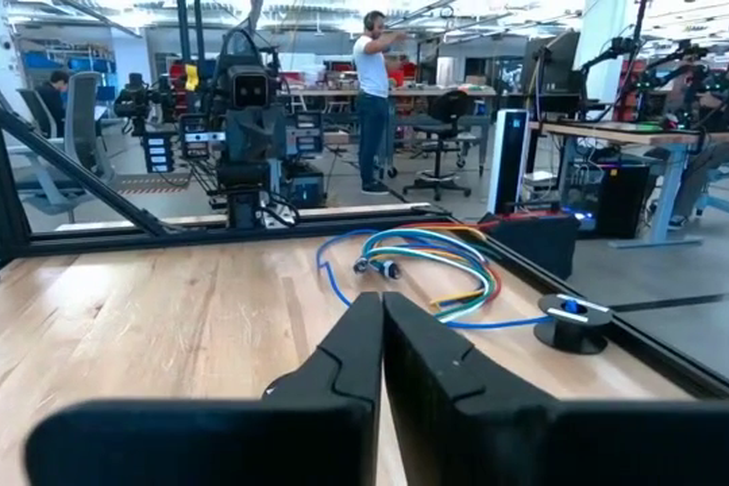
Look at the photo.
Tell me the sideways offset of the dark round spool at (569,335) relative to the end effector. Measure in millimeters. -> 220 millimeters to the right.
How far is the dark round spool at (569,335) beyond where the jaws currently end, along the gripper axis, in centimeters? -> 27.3 centimeters.
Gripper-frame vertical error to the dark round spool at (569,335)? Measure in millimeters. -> 187 millimeters down.
